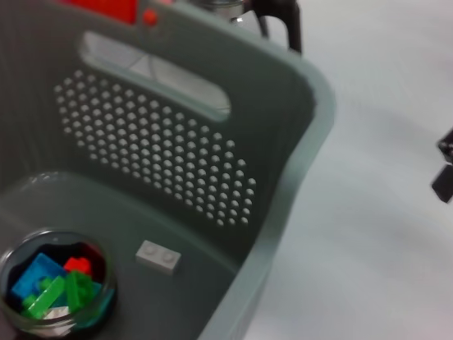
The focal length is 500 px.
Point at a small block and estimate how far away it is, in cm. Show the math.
Pixel: (151, 255)
Edge pixels: (138, 249), (176, 265)
Apparent size = √((176 − 138)² + (265 − 249)²) = 41 px
Actual size ≈ 3.2 cm
Depth = focal length × actual size / apparent size = 500 × 3.2 / 41 = 39.0 cm
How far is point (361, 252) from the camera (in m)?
0.409
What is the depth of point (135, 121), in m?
0.354
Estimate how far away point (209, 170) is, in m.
0.346
